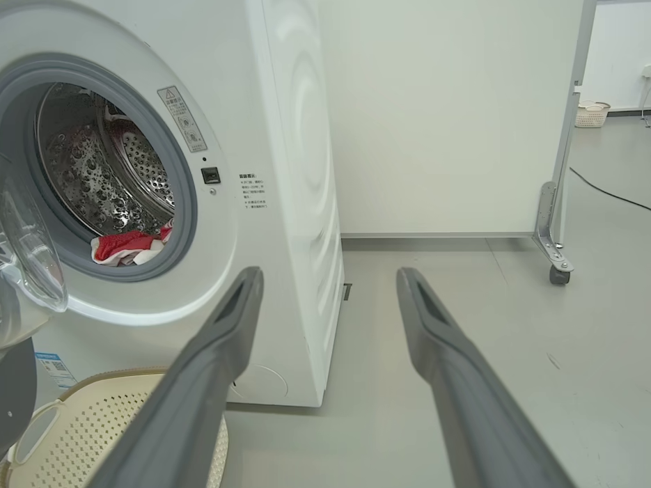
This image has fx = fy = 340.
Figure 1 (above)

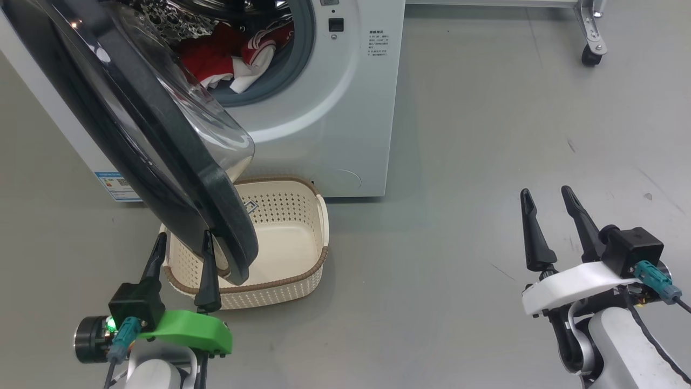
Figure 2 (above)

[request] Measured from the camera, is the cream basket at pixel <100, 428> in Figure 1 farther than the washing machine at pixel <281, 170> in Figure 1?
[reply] yes
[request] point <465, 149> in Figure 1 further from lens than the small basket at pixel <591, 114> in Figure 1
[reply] no
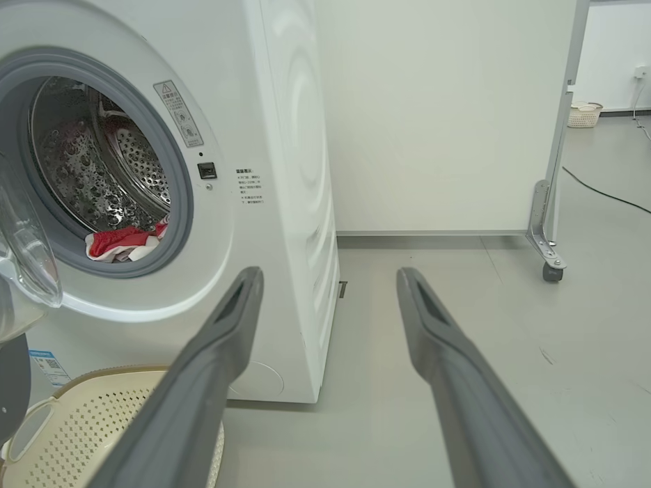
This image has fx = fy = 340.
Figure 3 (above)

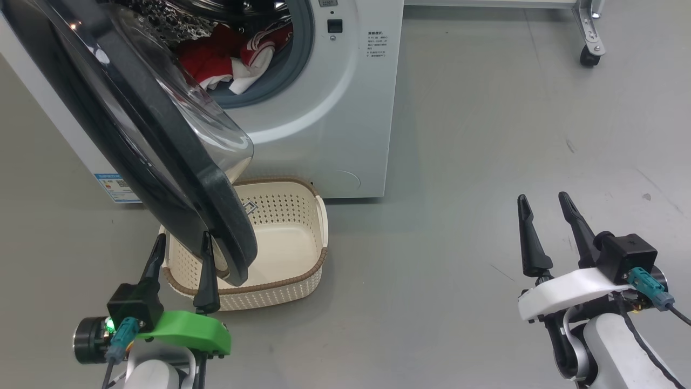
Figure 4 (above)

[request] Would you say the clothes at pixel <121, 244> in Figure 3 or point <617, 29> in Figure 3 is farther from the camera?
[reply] point <617, 29> in Figure 3
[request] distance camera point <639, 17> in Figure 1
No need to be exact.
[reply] approx. 242 centimeters
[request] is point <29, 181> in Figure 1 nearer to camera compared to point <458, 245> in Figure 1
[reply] yes
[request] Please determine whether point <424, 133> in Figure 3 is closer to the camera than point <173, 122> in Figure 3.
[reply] no
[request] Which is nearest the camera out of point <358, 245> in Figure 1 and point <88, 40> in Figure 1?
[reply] point <88, 40> in Figure 1
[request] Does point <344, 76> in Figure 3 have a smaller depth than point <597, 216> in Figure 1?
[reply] yes
